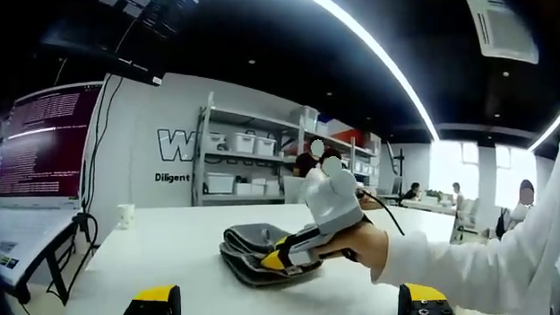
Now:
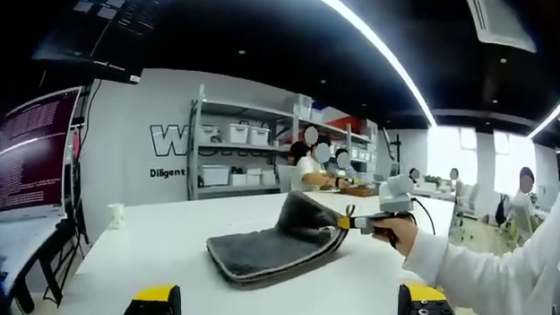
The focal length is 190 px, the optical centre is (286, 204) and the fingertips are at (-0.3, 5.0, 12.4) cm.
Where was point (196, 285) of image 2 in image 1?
[200, 287]
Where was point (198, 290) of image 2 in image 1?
[201, 291]
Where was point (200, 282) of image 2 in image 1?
[205, 283]
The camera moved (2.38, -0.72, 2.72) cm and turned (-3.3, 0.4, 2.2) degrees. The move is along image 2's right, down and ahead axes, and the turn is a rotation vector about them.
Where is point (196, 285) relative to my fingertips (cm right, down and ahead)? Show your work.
Same point in image 1: (200, 287)
Lens distortion: too large to triangulate
Estimated depth ≈ 27.7 cm
Right of the camera ≈ -15.4 cm
Down from the camera ≈ 13.9 cm
Offset = (right, down, depth) − fingertips = (-15.4, 13.9, 27.7) − (-0.3, 5.0, 12.4) = (-15.1, 8.9, 15.3) cm
If I closed now, would that point be between the fingertips? no
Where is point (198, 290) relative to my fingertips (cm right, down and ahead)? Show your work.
Same point in image 1: (201, 291)
Lens distortion: too large to triangulate
Estimated depth ≈ 26.6 cm
Right of the camera ≈ -14.6 cm
Down from the camera ≈ 14.2 cm
Offset = (right, down, depth) − fingertips = (-14.6, 14.2, 26.6) − (-0.3, 5.0, 12.4) = (-14.3, 9.2, 14.2) cm
If I closed now, would that point be between the fingertips? no
